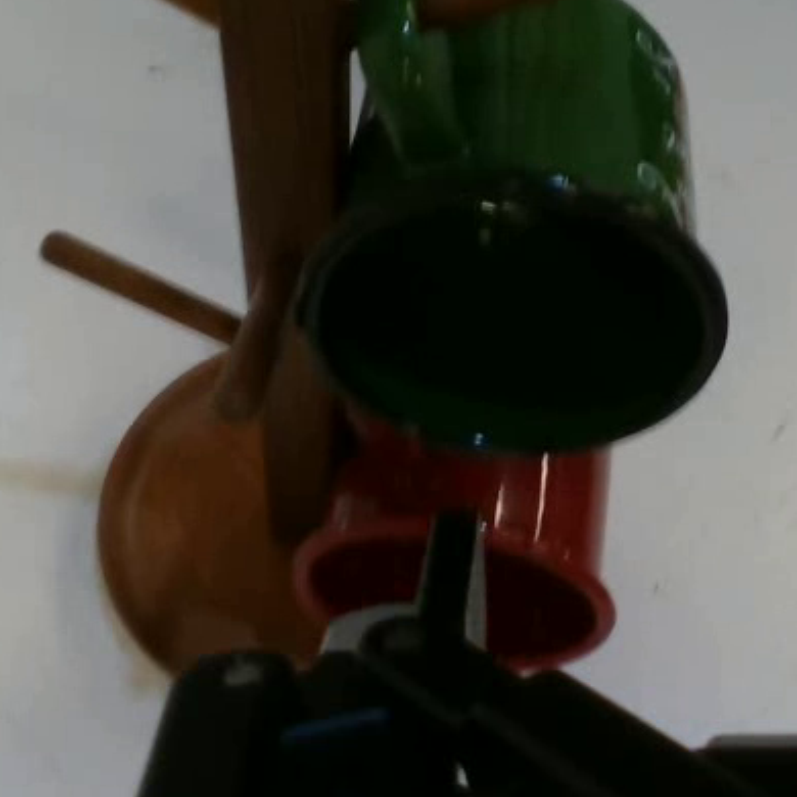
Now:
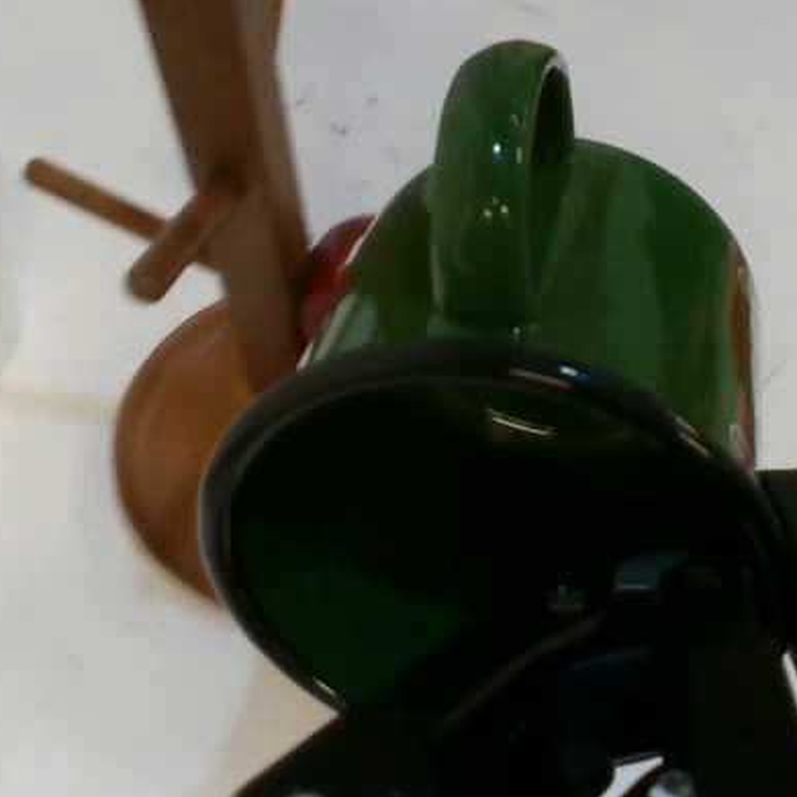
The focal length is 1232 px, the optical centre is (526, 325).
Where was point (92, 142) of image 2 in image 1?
[52, 183]
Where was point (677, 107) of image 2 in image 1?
hidden
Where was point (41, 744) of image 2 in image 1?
out of view
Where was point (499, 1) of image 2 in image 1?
hidden
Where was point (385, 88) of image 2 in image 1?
hidden
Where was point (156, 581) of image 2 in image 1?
[150, 670]
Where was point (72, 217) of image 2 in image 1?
[34, 267]
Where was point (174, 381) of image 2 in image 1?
[163, 449]
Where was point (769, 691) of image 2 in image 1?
on the gripper
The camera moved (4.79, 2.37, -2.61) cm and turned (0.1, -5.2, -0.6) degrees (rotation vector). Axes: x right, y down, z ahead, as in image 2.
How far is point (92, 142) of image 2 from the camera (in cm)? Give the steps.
Match in image 1: (52, 183)
Lens distortion: small
Corrected for the turn = (52, 183) rotated by (-0.1, 5.2, 0.6) degrees = (178, 185)
Parallax in x = 178 - 92 = 86 px
Pixels from centre = 178 - 526 = -348 px
Depth = (focal length * move right - pixels from centre * move ahead) / parallax = (1232 * 4.79 - (-348) * (-2.61)) / 86 = (5901.28 - 908.28) / 86 = 4993 / 86 = 58.1 cm
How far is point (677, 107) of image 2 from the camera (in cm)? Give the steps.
Match in image 1: hidden, so can't triangulate
Estimated depth ≈ 61.0 cm
